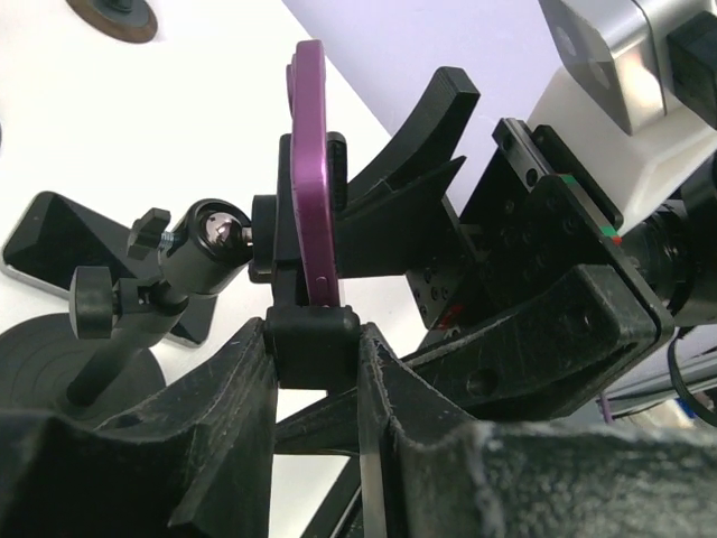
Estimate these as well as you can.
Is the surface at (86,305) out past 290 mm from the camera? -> Nope
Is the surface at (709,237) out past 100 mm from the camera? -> Yep
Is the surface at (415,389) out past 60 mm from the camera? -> Yep
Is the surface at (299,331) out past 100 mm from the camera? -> Yep
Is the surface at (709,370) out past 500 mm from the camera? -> Yep
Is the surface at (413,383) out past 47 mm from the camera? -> Yep
